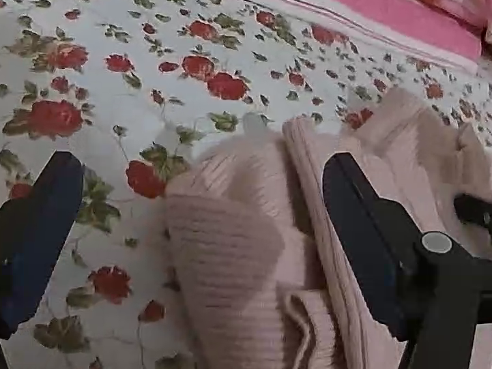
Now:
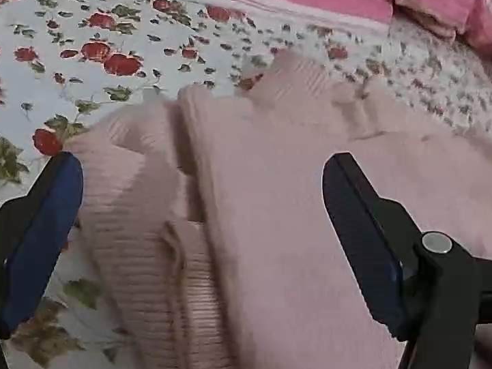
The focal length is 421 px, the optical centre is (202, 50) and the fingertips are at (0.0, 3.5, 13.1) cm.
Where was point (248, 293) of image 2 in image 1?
out of view
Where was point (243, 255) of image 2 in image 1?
[367, 330]
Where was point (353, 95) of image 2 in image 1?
[456, 143]
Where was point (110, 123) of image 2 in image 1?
[214, 158]
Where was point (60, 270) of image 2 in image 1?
[150, 343]
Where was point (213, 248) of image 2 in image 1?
[338, 324]
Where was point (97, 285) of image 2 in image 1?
[193, 360]
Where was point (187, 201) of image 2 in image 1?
[306, 265]
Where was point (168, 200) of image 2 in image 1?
[281, 258]
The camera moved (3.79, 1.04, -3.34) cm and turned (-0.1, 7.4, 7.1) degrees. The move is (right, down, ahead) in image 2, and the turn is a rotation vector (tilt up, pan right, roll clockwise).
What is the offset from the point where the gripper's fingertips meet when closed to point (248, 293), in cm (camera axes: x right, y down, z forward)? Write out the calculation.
In image 1: out of view, so can't triangulate
Depth ≈ 13.1 cm
Right of the camera ≈ 1.6 cm
Down from the camera ≈ 8.6 cm
From the fingertips = (right, down, depth) - fingertips = (1.6, 8.6, 13.1) - (0.0, 3.5, 13.1) = (1.6, 5.1, 0.0) cm
Between the fingers? no
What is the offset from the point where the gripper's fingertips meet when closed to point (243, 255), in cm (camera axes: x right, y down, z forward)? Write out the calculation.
In image 1: (367, 330)
Lens distortion: too large to triangulate
Depth ≈ 14.4 cm
Right of the camera ≈ 1.5 cm
Down from the camera ≈ 7.7 cm
From the fingertips = (right, down, depth) - fingertips = (1.5, 7.7, 14.4) - (0.0, 3.5, 13.1) = (1.5, 4.2, 1.3) cm
Between the fingers? no
